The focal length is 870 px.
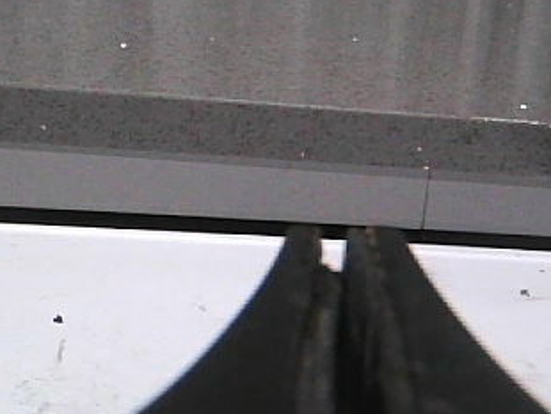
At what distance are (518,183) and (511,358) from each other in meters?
0.147

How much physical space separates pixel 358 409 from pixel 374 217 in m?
0.516

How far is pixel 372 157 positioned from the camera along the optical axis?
0.585 metres

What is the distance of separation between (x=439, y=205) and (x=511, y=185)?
0.051 metres

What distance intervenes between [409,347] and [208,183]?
51.7 centimetres

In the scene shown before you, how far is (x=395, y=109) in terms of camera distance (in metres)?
0.578

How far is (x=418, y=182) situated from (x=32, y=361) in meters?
0.270

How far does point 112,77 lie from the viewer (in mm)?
598

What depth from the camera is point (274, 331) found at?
0.304 feet

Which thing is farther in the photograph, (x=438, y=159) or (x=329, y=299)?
(x=438, y=159)

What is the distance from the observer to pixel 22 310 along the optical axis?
0.514m

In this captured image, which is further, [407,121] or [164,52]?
[164,52]

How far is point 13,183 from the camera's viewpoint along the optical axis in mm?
602

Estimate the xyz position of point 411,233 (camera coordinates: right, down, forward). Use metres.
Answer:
(0.096, 0.019, 0.619)

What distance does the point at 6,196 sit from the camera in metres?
0.607

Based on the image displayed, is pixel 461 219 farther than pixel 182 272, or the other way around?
pixel 461 219

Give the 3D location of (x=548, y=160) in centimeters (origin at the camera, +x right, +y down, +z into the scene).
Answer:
(18.6, -3.0, 58.3)

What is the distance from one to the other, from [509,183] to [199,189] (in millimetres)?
213

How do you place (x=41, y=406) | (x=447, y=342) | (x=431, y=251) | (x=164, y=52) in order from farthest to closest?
(x=164, y=52) → (x=431, y=251) → (x=41, y=406) → (x=447, y=342)

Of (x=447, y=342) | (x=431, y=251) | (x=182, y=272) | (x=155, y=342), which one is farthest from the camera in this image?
(x=431, y=251)

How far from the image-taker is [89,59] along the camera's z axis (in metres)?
0.629

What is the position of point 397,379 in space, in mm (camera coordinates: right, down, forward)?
(11, 16, 83)

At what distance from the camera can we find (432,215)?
611mm
